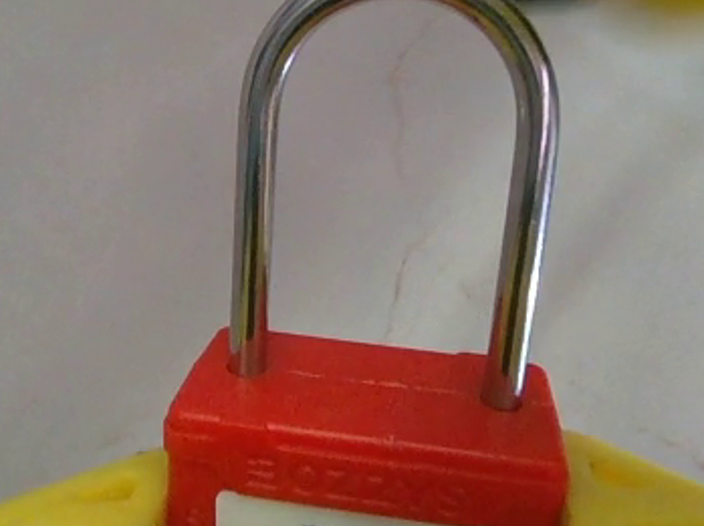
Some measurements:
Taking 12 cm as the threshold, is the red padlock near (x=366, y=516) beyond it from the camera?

No.

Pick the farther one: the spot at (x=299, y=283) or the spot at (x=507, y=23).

The spot at (x=299, y=283).

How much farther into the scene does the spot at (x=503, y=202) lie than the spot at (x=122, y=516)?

Roughly 15.0 cm.

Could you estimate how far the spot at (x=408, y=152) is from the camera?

Roughly 22.0 cm.

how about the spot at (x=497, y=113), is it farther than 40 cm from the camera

No.

